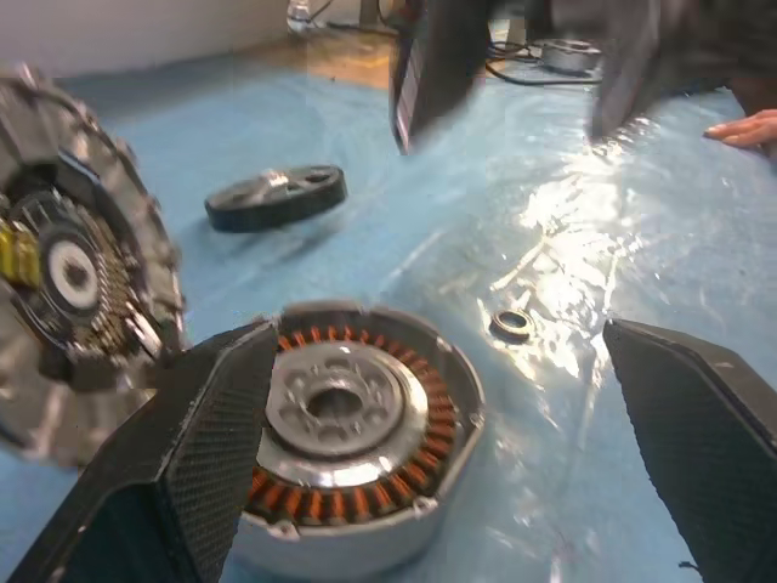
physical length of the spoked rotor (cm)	7.8
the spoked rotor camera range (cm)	25.5
